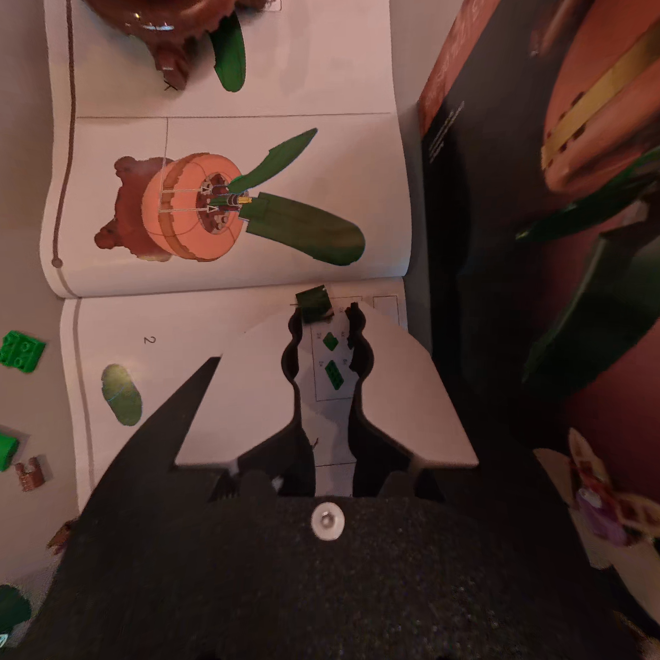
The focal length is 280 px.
**In this picture, how far from the camera is the open instruction booklet at pixel x=228, y=89, in cm?**
14.7 centimetres.

**From this vantage point, how far off is the dark set box at pixel x=500, y=285, in cm?**
9.4 centimetres.

**What depth would a depth sensor at the camera report for the spot at pixel x=474, y=187, in cm?**
10.7 centimetres.

**I'd like the distance from the camera to the spot at pixel x=391, y=142. Report lengths in cm.**
14.2 centimetres.

**What's the length of the vector from the open instruction booklet at pixel x=228, y=89 to the dark set box at pixel x=500, y=285, in cm?**
16.7 centimetres.

**Based on this photo, what's the distance between the spot at pixel x=397, y=55 and the spot at pixel x=550, y=140, in cm?**
13.3 centimetres.

